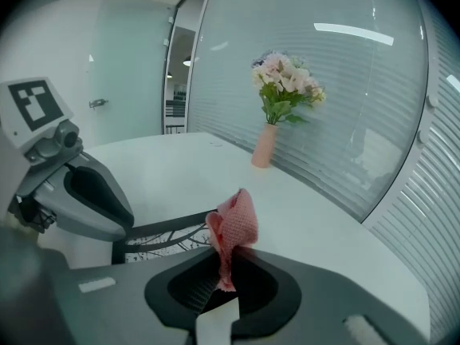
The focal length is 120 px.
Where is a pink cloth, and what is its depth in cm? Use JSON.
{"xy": [234, 225], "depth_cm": 10.3}
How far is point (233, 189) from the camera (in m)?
0.24
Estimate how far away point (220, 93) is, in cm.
50.2
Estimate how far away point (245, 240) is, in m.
0.10
